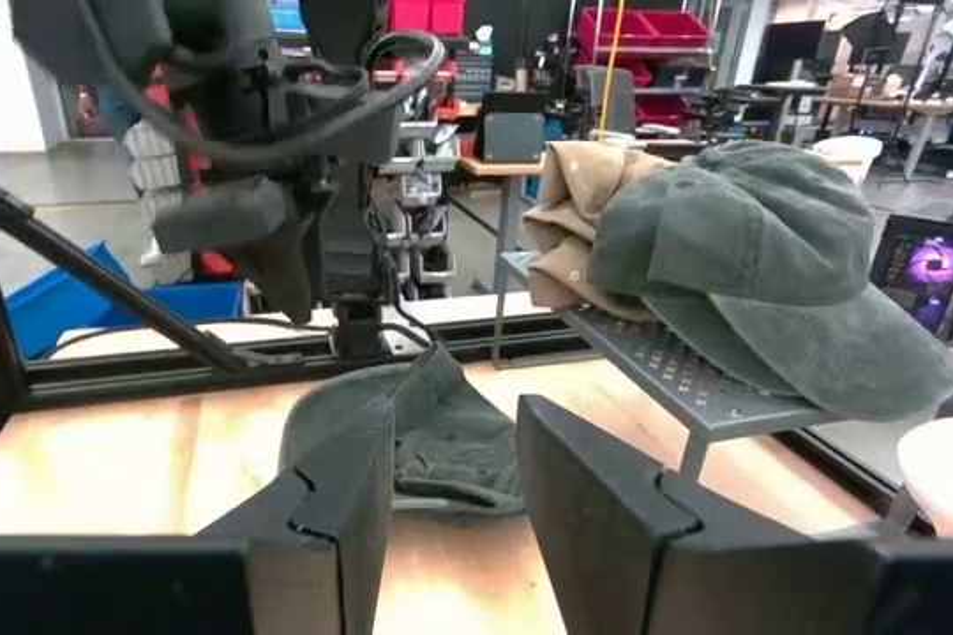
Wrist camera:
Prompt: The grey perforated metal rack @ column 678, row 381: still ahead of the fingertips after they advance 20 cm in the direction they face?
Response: Yes

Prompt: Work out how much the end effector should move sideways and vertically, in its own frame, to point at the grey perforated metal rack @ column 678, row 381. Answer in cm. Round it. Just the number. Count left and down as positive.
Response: -18, 11

